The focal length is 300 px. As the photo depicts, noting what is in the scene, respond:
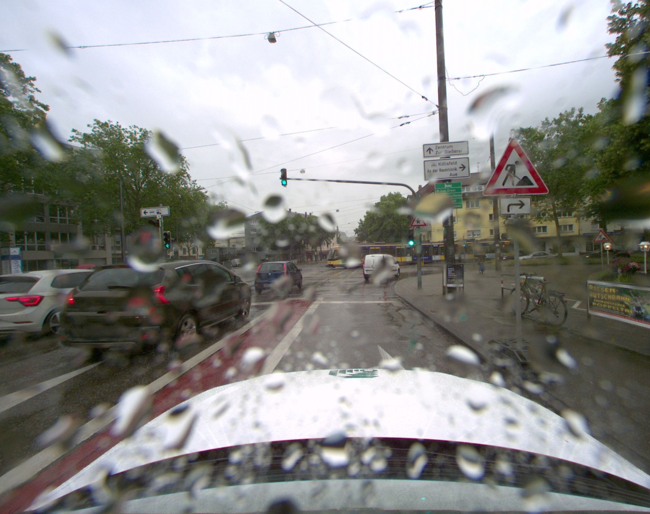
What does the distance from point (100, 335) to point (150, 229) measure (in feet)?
144

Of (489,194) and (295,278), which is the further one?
(295,278)

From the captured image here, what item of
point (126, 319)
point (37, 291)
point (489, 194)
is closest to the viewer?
point (489, 194)

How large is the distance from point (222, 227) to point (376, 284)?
66.8m

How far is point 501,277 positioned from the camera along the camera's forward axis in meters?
8.33

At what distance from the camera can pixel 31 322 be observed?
6399 mm

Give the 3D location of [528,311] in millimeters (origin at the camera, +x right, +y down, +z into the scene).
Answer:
(4821, 1260, 6611)

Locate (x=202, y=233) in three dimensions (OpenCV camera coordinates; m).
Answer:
(-30.88, -6.05, 79.58)

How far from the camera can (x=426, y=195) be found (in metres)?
11.5

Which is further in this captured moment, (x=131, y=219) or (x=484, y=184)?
(x=131, y=219)

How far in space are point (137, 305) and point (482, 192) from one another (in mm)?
5106

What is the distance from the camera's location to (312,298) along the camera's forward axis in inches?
450

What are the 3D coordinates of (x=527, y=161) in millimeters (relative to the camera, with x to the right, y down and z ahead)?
(2621, -1209, 3610)

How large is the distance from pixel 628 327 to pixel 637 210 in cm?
1318

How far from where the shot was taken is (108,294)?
4.62 m

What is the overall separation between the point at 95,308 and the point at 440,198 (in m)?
10.5

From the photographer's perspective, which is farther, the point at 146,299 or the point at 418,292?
the point at 418,292

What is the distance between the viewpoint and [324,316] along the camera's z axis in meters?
7.86

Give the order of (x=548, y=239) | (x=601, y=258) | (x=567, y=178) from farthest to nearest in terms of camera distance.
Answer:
1. (x=548, y=239)
2. (x=601, y=258)
3. (x=567, y=178)

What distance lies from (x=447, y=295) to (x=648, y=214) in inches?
510

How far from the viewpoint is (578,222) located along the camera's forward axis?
4709cm

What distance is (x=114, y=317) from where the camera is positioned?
4680 mm

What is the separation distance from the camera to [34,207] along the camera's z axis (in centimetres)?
4590
